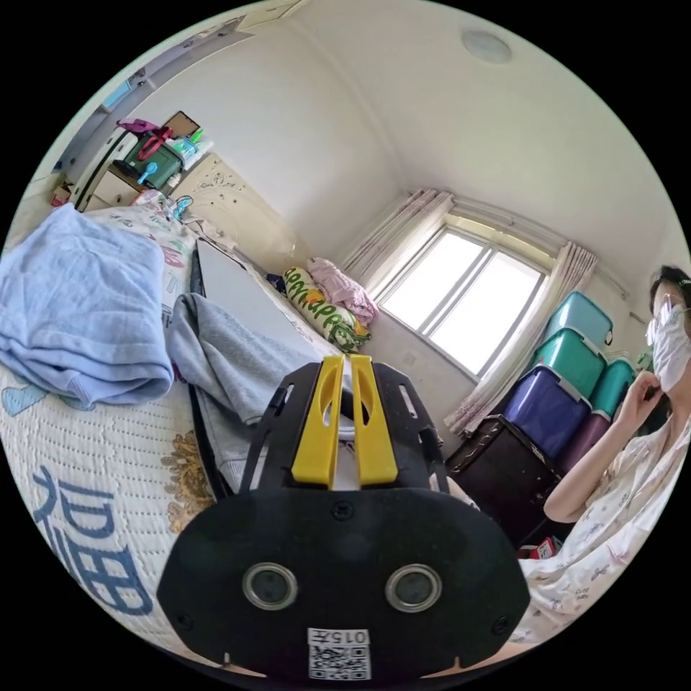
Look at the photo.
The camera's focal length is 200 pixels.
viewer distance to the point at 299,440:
0.07 meters.
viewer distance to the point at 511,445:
0.79 meters.
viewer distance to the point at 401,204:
2.69 meters.
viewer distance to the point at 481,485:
0.76 meters.
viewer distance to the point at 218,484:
0.15 meters.
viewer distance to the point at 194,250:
0.82 meters.
